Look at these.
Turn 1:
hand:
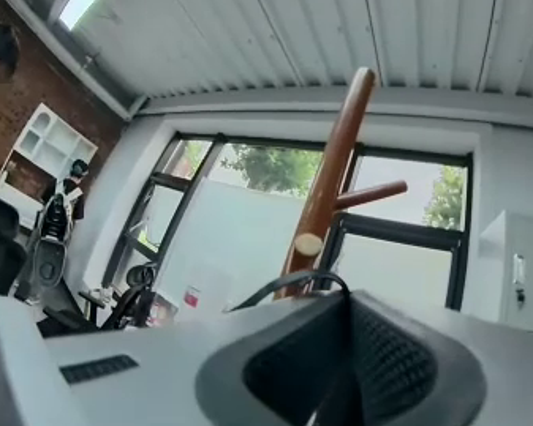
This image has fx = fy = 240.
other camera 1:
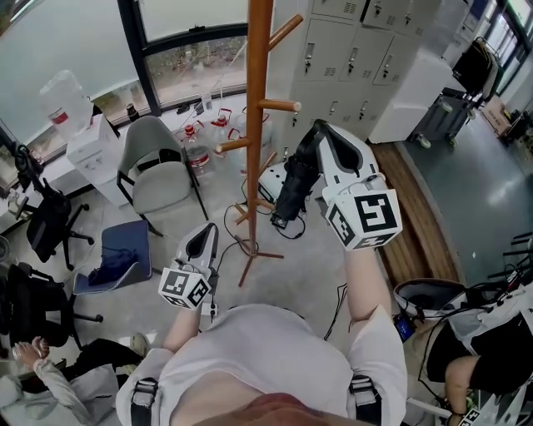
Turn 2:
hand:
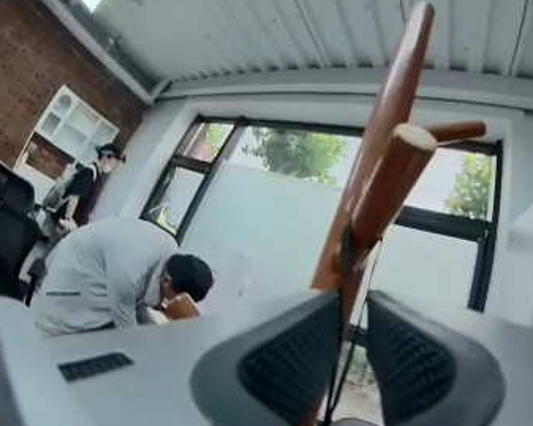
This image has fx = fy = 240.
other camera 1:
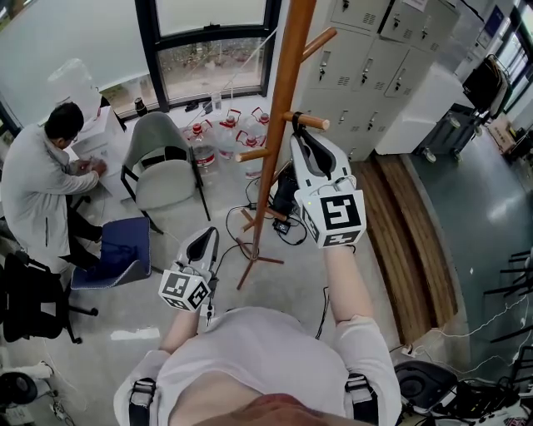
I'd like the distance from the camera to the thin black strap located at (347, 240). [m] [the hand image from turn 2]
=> 0.12 m
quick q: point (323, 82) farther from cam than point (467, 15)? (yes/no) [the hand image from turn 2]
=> Yes
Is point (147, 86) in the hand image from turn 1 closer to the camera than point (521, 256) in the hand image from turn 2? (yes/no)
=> No
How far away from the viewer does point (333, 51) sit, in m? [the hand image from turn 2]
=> 1.59 m
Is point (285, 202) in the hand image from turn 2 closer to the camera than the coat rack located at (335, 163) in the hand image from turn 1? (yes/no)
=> No
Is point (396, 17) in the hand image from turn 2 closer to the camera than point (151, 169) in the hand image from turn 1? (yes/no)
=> Yes
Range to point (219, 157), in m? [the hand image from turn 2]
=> 2.70 m
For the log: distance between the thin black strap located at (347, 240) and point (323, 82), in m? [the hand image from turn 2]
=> 1.98 m
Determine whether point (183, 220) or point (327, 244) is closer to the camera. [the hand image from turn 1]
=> Point (327, 244)
